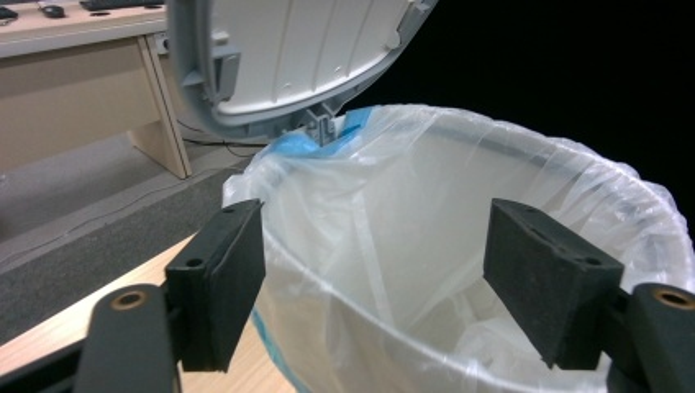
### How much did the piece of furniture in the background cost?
The photo gives no way to tell its price.

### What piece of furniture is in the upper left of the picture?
A desk

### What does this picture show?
A gripper's two black jaws are held over an open bin with a clear plastic liner and a raised lid, in a room with a desk in the background.

### Please report the distance between the lens and the bag at [426, 213].
approx. 11.3 inches

